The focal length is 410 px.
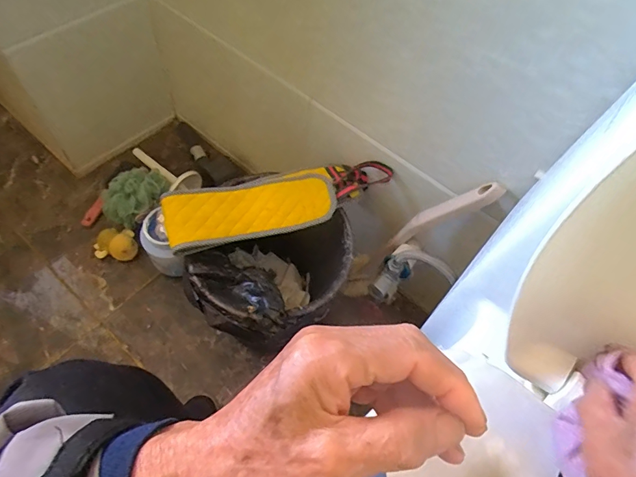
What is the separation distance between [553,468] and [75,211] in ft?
3.018

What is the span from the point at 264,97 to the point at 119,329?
1.701 ft

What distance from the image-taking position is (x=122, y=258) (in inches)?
31.26

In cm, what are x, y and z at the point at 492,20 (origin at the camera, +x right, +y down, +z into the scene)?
(17.2, -21.6, 41.3)

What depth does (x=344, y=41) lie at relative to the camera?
0.569 metres

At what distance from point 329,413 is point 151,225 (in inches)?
26.07

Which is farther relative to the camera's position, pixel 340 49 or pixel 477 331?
pixel 340 49

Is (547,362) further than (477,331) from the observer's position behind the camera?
No

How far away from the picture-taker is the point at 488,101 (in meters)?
0.474

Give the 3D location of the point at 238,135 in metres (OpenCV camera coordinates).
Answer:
(-0.183, -0.236, 0.924)

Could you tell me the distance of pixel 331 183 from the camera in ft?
2.037

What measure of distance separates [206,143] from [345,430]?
3.139 feet

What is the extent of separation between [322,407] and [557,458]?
24.7 cm

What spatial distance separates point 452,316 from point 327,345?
0.317 metres

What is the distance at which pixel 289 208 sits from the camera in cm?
60.5

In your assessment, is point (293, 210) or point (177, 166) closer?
point (293, 210)

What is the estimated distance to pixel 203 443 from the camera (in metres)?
0.183

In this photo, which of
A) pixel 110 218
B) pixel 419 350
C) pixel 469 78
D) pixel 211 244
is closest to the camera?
pixel 419 350

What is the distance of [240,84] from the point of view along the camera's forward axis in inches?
31.94

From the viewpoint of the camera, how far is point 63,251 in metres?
0.819

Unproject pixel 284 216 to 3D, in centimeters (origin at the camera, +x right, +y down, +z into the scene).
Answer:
(-5.1, -3.3, 60.0)

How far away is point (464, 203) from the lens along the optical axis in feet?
1.777

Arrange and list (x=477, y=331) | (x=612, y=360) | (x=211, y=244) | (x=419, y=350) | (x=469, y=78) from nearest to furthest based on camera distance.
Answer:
(x=419, y=350) → (x=612, y=360) → (x=477, y=331) → (x=469, y=78) → (x=211, y=244)
